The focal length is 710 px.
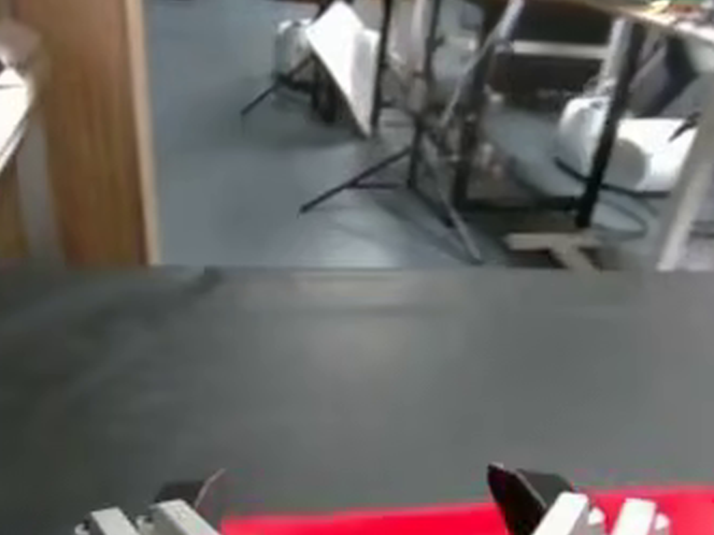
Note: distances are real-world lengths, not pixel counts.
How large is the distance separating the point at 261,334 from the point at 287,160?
245.0cm

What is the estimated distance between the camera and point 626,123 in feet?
9.038

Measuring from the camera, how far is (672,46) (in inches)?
111.92

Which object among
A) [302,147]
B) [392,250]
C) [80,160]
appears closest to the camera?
[80,160]

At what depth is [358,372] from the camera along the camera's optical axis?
0.404 metres

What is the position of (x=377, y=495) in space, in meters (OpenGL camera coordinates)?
(0.009, -0.107, -0.326)

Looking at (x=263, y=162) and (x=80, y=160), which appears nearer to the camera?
(x=80, y=160)

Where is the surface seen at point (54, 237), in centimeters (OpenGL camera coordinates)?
(-44.8, 4.4, -103.5)

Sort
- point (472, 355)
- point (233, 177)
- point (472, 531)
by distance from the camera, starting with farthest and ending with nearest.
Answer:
point (233, 177) > point (472, 355) > point (472, 531)

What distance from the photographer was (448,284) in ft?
1.633

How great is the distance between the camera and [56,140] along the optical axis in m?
1.002

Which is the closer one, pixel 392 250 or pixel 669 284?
pixel 669 284

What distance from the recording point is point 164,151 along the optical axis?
2804 mm

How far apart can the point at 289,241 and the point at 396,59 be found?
1.440m

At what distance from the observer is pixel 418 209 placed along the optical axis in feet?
8.230

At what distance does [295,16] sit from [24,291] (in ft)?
16.554

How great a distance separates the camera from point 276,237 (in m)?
2.256

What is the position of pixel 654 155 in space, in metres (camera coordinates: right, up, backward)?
(1.107, 0.412, -2.695)

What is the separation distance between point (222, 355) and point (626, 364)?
24.7 cm

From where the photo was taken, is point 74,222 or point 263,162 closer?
point 74,222

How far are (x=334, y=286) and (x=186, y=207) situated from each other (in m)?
2.005

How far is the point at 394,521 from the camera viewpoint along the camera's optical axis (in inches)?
11.93

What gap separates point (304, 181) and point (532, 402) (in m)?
2.319
